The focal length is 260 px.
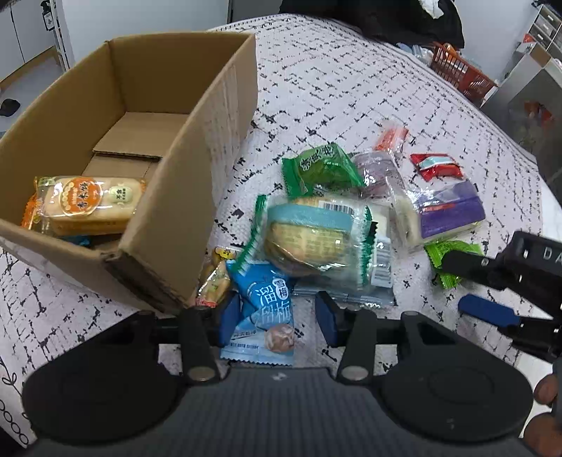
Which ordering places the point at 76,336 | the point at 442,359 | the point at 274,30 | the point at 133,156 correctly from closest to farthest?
the point at 442,359 < the point at 76,336 < the point at 133,156 < the point at 274,30

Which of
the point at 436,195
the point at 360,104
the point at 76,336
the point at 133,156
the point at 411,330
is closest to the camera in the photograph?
the point at 411,330

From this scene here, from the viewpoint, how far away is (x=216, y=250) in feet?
0.534

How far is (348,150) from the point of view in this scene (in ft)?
0.800

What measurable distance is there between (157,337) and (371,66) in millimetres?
451

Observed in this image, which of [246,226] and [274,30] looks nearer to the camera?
[246,226]

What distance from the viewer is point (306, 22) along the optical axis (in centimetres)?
40.3

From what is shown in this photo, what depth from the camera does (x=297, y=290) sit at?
0.521 ft

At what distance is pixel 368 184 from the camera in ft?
0.645

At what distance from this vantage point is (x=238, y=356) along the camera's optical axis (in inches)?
5.27

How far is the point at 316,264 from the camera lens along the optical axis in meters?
0.144

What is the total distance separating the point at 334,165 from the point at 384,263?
82mm

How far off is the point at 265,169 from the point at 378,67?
0.309 meters

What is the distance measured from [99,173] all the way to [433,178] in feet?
1.095

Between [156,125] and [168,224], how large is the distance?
18.3cm

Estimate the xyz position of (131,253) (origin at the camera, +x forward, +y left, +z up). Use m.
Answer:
(0.073, 0.046, -0.006)

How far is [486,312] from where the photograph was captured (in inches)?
5.72

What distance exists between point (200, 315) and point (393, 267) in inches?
5.78

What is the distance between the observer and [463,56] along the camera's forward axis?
40.9cm

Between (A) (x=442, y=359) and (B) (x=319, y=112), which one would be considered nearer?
(A) (x=442, y=359)

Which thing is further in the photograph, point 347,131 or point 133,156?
point 347,131

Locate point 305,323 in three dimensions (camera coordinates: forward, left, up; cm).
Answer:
(15.8, -1.7, -5.7)

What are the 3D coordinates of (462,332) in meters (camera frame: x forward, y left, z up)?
(0.163, -0.151, -0.080)
